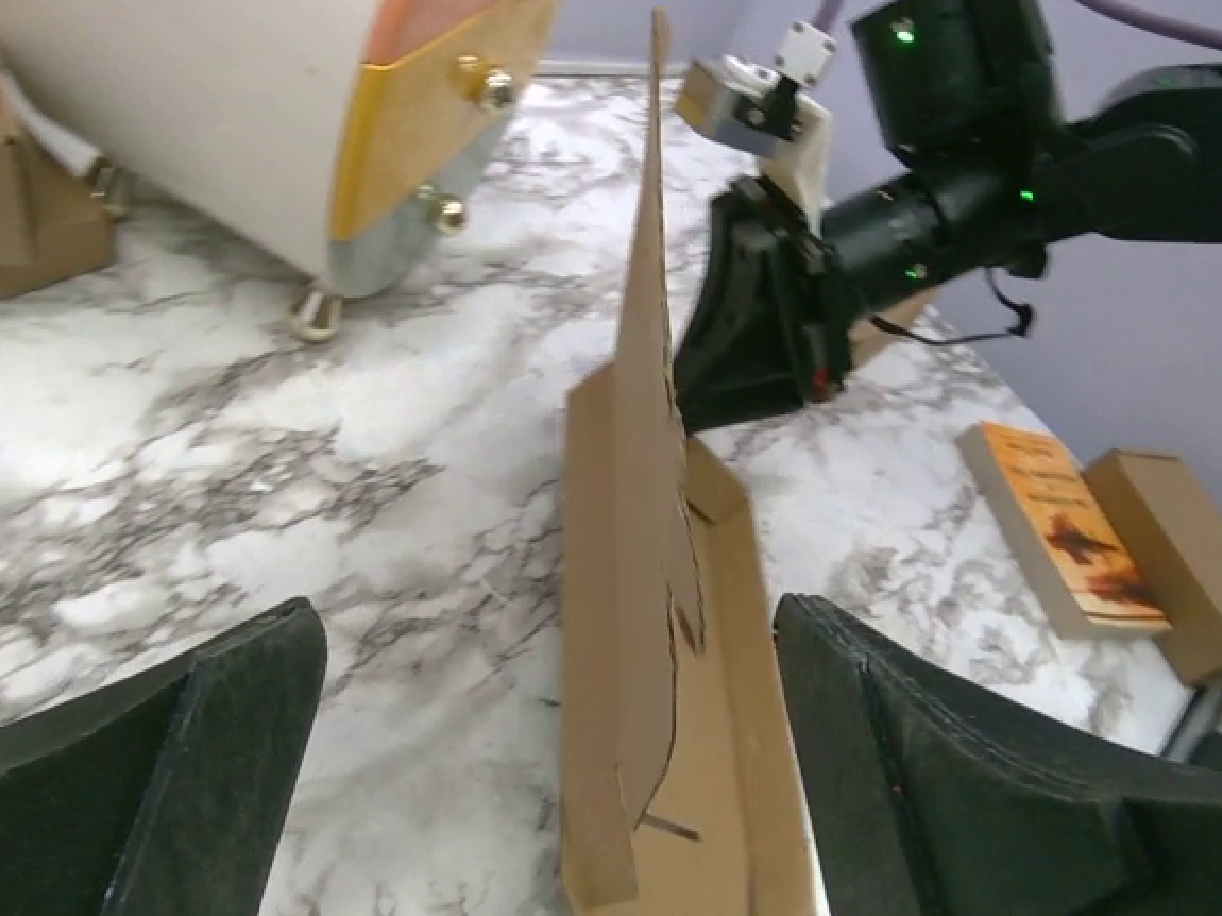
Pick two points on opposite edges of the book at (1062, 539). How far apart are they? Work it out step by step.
Real size: about 17.9 cm
Edge pixels: (995, 424), (1117, 633)
Size in the image = sqrt((1117 - 995)^2 + (633 - 424)^2) = 242 px
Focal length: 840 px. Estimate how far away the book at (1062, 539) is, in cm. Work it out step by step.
Distance = focal length * real size / size in the image = 840 * 17.9 / 242 = 62.1 cm
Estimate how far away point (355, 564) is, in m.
0.39
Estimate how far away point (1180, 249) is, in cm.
66.1
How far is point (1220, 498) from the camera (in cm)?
70.0
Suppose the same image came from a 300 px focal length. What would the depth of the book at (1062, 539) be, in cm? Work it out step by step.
Distance = focal length * real size / size in the image = 300 * 17.9 / 242 = 22.2 cm
